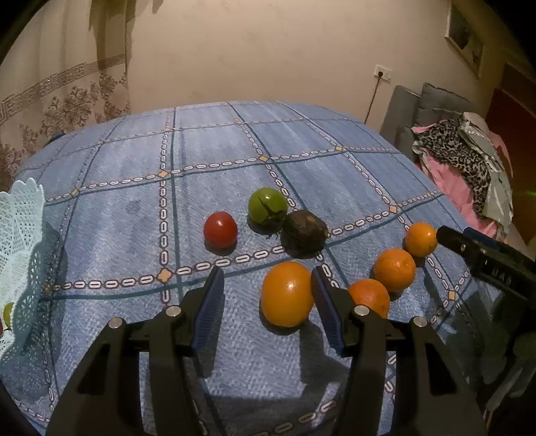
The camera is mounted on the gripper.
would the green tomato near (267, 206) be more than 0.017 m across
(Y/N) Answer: Y
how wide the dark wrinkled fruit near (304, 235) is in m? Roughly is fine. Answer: 0.04
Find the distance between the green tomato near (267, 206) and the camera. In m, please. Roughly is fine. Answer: 0.17
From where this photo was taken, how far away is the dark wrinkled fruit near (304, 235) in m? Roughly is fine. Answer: 0.16
